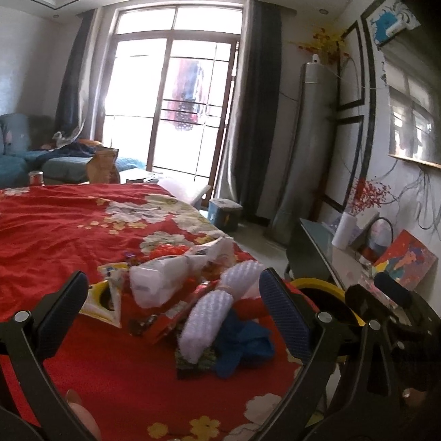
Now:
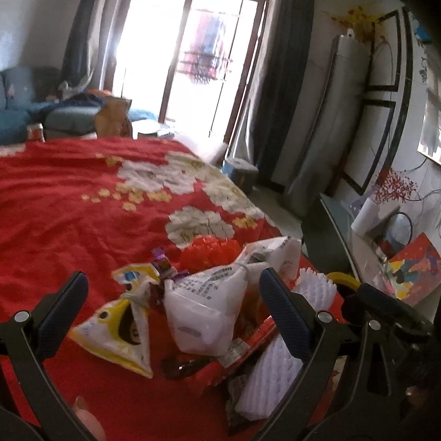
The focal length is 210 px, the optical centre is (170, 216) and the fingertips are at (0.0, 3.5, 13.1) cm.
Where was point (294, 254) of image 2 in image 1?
[228, 248]
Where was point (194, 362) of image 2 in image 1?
[151, 320]
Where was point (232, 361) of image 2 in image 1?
[174, 314]
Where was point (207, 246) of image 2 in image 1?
[164, 249]
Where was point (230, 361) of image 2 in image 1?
[173, 314]
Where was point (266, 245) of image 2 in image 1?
[207, 245]
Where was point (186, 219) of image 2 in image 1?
[156, 239]
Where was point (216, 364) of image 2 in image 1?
[164, 317]
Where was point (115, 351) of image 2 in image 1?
[96, 310]
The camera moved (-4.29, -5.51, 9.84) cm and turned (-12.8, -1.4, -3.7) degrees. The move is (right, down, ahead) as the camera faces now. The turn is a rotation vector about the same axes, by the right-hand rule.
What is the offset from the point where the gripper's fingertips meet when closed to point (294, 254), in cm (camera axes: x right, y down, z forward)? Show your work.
Match in image 1: (228, 248)
Lens distortion: too large to triangulate
Estimated depth ~ 19.7 cm
Right of the camera ~ 13.4 cm
Down from the camera ~ 4.2 cm
From the fingertips = (right, down, depth) - fingertips = (13.4, 4.2, 19.7) - (0.0, 3.5, 13.1) = (13.4, 0.7, 6.6) cm
Between the fingers? no
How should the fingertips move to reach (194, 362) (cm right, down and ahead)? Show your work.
Match in image 1: (151, 320)
Lens distortion: too large to triangulate
Estimated depth ~ 14.3 cm
Right of the camera ~ 2.0 cm
Down from the camera ~ 12.2 cm
From the fingertips = (right, down, depth) - fingertips = (2.0, 12.2, 14.3) - (0.0, 3.5, 13.1) = (2.0, 8.7, 1.2) cm
Between the fingers? no
